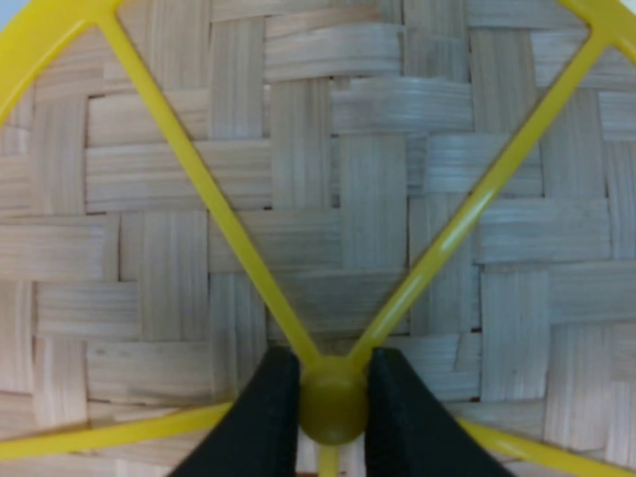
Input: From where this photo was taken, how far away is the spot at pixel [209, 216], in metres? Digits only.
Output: 0.129
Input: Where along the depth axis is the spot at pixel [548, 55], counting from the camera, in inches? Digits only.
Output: 5.1
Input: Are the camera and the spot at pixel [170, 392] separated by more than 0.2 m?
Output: nope
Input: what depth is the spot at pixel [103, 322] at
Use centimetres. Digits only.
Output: 13.3
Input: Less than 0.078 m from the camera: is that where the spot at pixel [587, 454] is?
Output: nope
